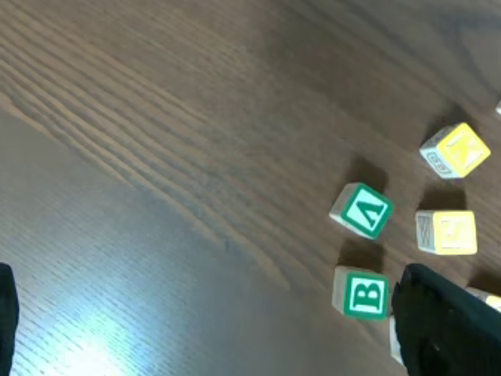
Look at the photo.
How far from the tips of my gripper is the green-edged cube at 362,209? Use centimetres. 27.7 cm.
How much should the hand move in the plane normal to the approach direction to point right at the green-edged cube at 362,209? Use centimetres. Right by 11.5 cm; down by 13.6 cm.
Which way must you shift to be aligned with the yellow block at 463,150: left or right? Right.
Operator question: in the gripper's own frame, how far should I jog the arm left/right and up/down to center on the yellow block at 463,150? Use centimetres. Right by 19.2 cm; down by 10.1 cm.
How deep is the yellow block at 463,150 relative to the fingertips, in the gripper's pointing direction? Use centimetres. 23.6 cm.
